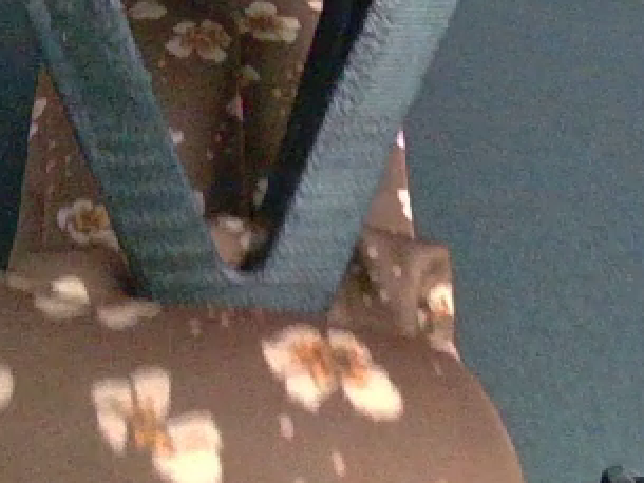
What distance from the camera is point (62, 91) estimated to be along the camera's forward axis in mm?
84

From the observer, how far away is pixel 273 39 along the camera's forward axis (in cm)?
12.0

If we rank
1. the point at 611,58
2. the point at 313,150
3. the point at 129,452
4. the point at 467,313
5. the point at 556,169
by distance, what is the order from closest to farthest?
the point at 129,452 < the point at 313,150 < the point at 467,313 < the point at 556,169 < the point at 611,58

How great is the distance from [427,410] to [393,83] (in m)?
0.040

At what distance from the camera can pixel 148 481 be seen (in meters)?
0.061

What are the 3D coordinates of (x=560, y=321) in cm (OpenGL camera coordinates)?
(3.8, -1.3, -13.5)

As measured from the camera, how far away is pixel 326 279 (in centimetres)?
9.5

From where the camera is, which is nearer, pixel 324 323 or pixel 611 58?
pixel 324 323

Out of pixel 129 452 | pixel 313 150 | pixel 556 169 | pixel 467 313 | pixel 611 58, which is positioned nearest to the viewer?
pixel 129 452

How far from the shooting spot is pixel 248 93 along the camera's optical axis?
0.115 metres

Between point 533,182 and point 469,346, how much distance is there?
0.038 m

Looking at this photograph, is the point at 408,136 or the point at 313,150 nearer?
the point at 313,150

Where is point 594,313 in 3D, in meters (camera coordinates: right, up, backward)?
(0.044, -0.012, -0.136)

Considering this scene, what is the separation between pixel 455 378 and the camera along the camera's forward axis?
0.245 ft

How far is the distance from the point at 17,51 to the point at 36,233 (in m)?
0.073

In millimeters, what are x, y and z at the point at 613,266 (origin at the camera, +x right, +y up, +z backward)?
(49, -4, -142)

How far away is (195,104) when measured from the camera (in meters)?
0.109

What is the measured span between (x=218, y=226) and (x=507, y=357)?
0.057 metres

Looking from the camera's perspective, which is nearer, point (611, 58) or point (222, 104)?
point (222, 104)

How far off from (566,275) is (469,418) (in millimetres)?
76

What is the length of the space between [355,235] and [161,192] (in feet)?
0.074

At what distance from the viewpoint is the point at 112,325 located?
0.240 feet

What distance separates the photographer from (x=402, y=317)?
0.097 meters
